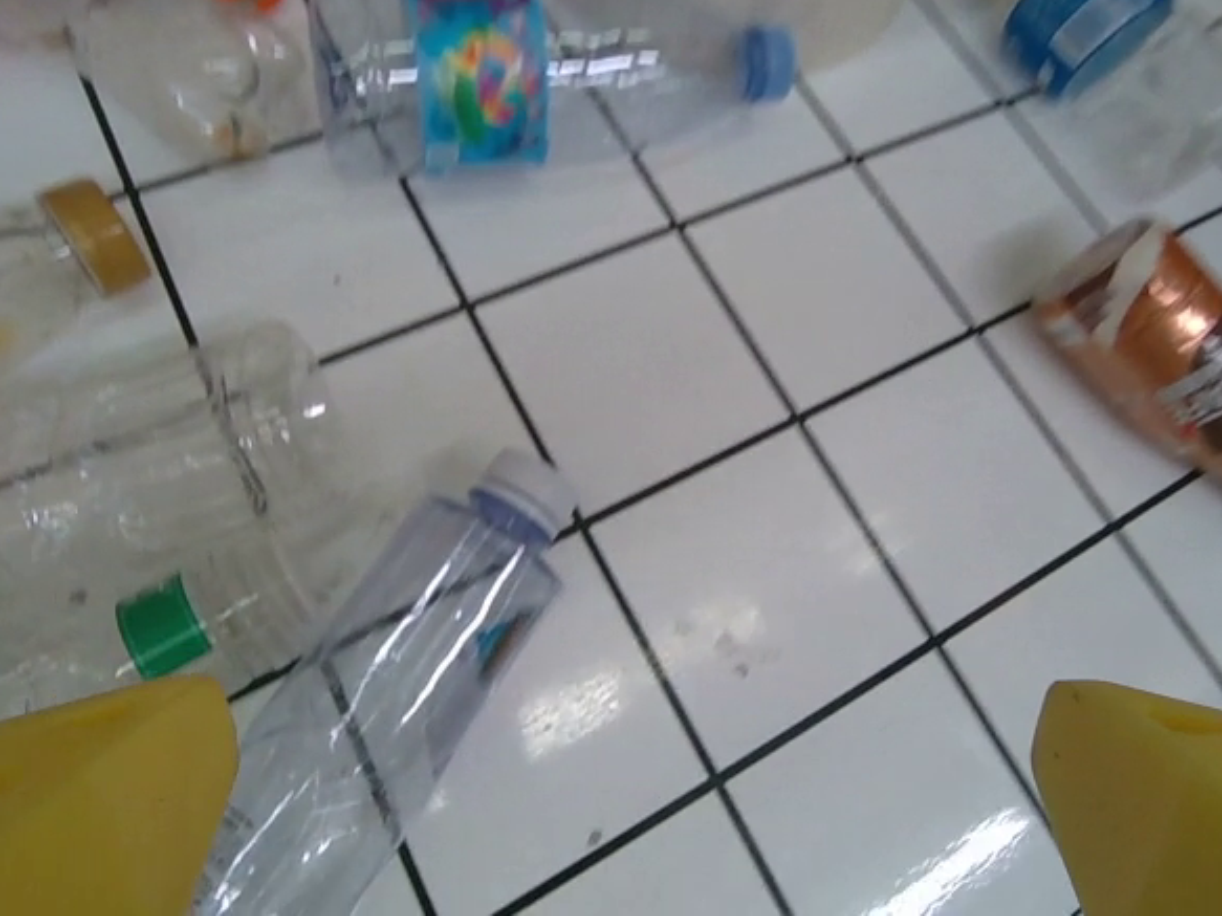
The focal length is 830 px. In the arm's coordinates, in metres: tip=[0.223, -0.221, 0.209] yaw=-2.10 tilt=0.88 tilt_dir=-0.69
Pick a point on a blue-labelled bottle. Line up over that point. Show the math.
Blue-labelled bottle: at (443, 78)
Going straight down, the gripper lands at: (517, 755)
Offset right in the image ≈ -0.043 m
Offset up in the image ≈ 0.220 m
Image right, in the arm's axes = (cos(yaw), sin(yaw)) = (cos(-2.10), sin(-2.10)) = (-0.505, -0.863)
Image up, in the arm's axes = (-sin(yaw), cos(yaw)) = (0.863, -0.505)
Move = offset right * image right + offset up * image up = -0.043 * (-0.505, -0.863) + 0.220 * (0.863, -0.505) = (0.212, -0.074) m
Target = tip + move = (0.223, -0.221) + (0.212, -0.074) = (0.435, -0.295) m
Length of the move = sqrt(0.212^2 + (-0.074)^2) = 0.225 m
Lined up before moving (within 0.02 m)? 0.225 >= 0.02, so no
